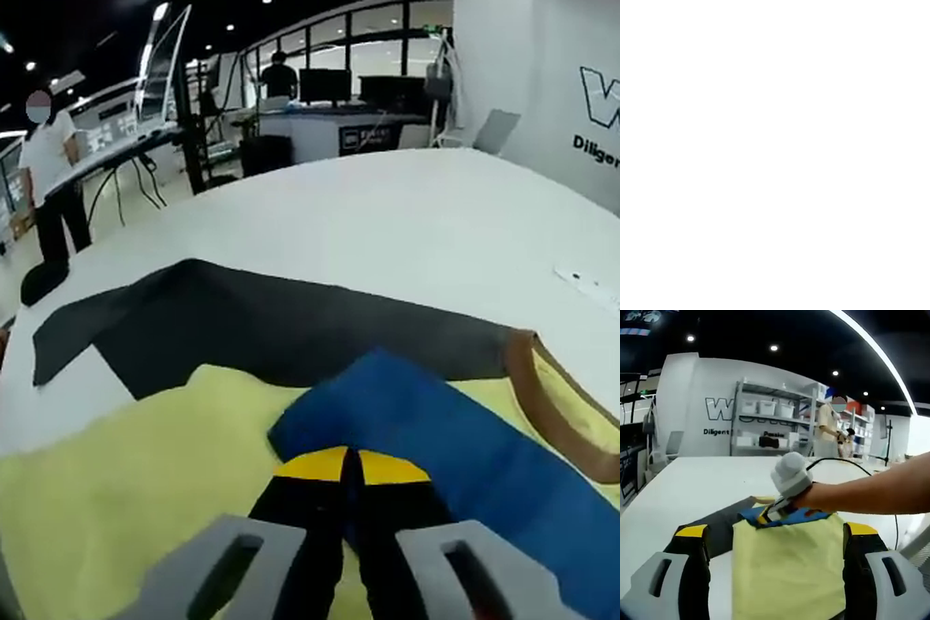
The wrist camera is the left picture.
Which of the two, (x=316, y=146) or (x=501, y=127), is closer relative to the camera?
(x=501, y=127)

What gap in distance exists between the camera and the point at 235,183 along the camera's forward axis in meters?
0.444

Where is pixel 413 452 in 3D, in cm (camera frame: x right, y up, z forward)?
(4.4, -6.3, 10.9)

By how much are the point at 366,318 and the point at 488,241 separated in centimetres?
19.2

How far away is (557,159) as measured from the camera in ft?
4.495

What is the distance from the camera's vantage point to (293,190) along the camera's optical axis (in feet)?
1.268

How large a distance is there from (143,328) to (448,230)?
0.306 meters

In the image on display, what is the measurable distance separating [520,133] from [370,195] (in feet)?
7.734

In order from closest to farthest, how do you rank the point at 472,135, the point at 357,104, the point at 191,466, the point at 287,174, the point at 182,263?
the point at 191,466 → the point at 182,263 → the point at 287,174 → the point at 472,135 → the point at 357,104

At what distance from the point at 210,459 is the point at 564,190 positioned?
2.884 ft

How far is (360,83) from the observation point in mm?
2906

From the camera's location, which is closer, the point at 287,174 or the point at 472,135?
the point at 287,174

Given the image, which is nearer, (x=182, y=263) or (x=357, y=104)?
(x=182, y=263)

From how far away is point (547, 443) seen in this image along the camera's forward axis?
99mm

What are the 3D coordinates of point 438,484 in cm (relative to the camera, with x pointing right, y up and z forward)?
(5.3, -7.5, 9.8)

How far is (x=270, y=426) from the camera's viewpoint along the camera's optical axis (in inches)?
4.63

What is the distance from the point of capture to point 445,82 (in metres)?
1.511

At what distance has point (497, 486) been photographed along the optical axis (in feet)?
0.295

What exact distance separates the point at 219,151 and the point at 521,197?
402.3cm

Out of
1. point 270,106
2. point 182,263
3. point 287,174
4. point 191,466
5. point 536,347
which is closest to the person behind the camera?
point 191,466

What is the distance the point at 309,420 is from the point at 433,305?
12.8 centimetres

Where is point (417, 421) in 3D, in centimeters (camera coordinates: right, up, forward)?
(4.9, -5.2, 12.0)

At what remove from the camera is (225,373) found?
12.8 cm
